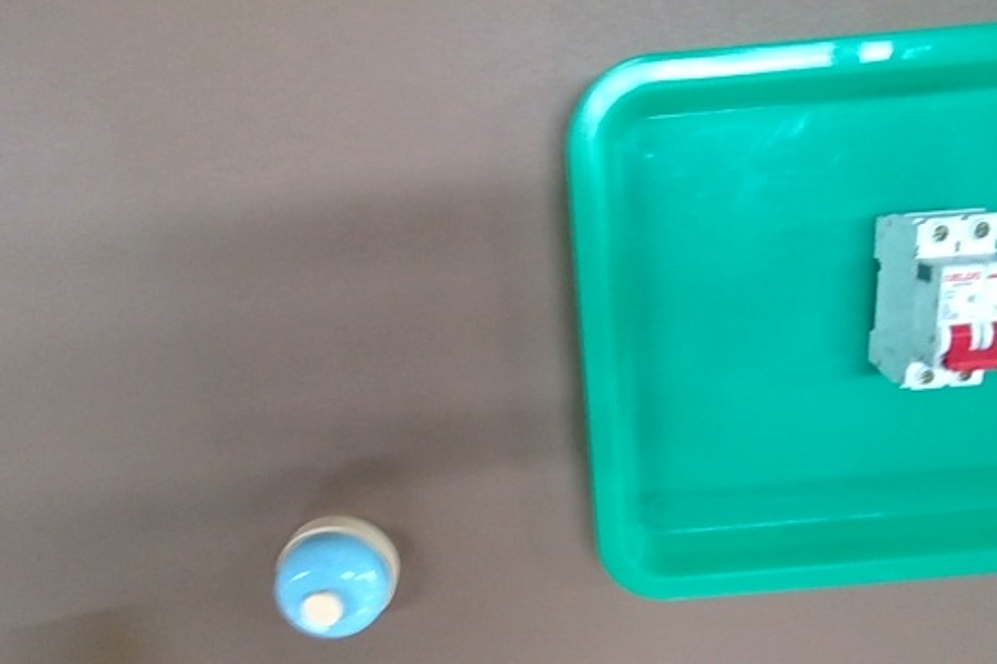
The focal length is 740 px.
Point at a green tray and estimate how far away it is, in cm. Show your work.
Pixel: (743, 548)
Edges: (859, 38), (904, 581)
Size in pixels = √((904 − 859)² + (581 − 38)²) = 545 px
Real size ≈ 26.7 cm
Distance = focal length × real size / size in pixels = 740 × 26.7 / 545 = 36.3 cm
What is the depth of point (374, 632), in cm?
43.2
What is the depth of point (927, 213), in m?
0.351
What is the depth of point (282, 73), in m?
0.327
